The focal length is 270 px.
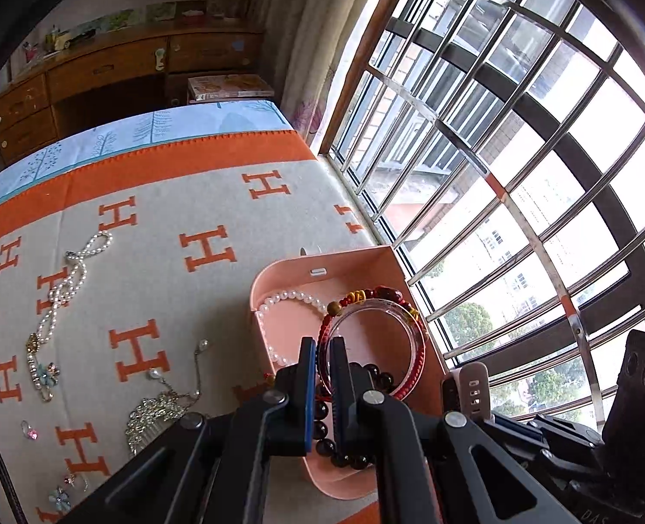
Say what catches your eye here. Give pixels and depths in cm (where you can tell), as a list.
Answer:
- drop earring [200,346]: 17.9 cm
- red cord bracelet [379,331]
- rhinestone comb [150,413]: 14.0 cm
- white pearl bracelet [292,296]
- barred window [512,158]
- pearl necklace [73,280]

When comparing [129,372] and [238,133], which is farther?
[238,133]

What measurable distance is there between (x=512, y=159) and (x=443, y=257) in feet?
0.98

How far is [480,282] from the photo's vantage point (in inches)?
20.46

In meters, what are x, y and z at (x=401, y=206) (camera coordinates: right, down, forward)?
(0.229, -0.162, 0.737)

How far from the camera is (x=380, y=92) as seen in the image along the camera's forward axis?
0.67 m

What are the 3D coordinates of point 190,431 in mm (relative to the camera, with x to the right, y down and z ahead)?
(-37, 47, 57)

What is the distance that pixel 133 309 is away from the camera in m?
0.18

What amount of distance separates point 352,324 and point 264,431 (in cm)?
17.3

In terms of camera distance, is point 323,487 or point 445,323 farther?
point 445,323

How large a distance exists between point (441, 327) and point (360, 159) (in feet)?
1.98

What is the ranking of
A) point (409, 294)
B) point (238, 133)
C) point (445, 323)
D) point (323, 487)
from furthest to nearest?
point (445, 323) → point (238, 133) → point (409, 294) → point (323, 487)

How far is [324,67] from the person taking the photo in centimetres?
50.8

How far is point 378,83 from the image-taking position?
2.256 ft

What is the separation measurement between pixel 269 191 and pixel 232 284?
0.12m

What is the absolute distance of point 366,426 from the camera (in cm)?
7.0

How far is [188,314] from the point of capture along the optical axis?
193mm

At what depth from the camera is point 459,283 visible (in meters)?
0.59
